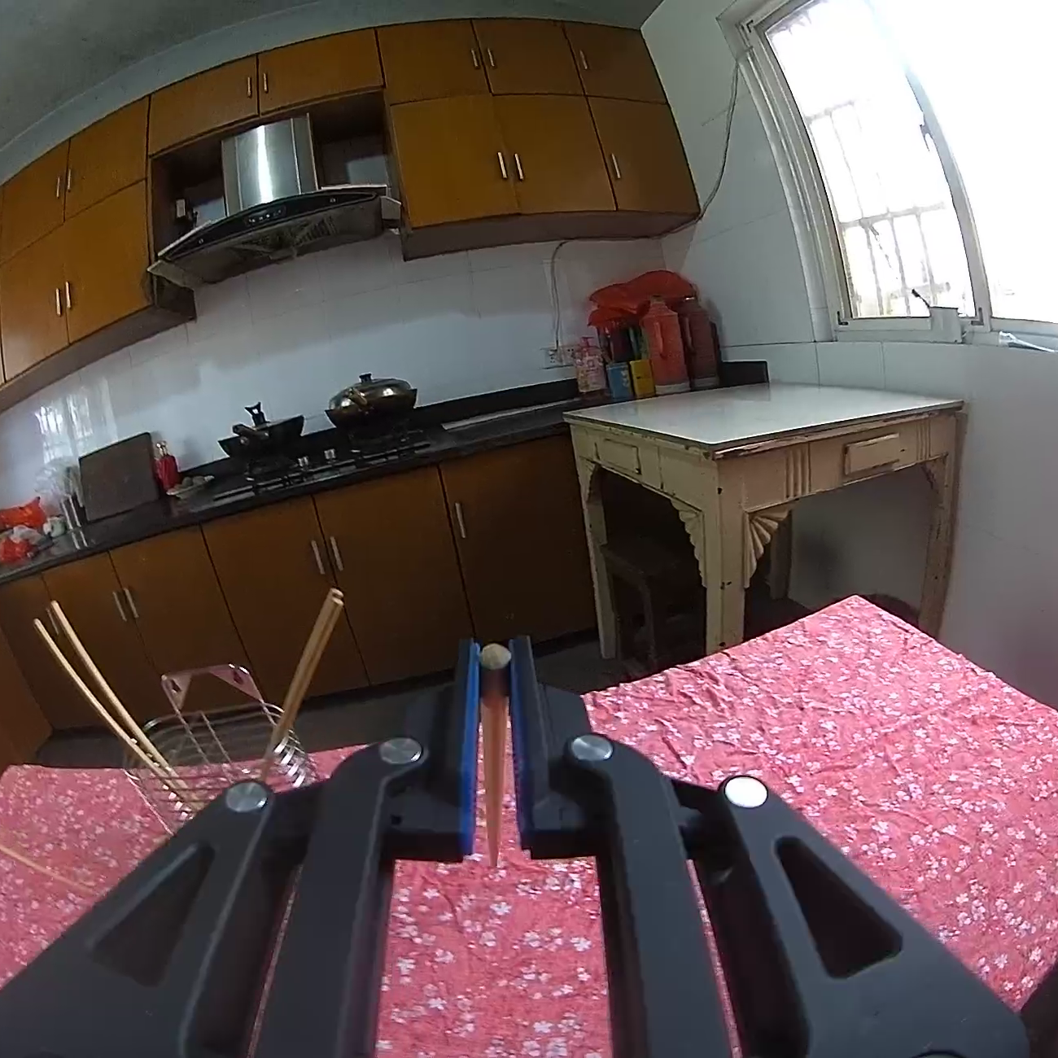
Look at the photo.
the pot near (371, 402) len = 292 millimeters
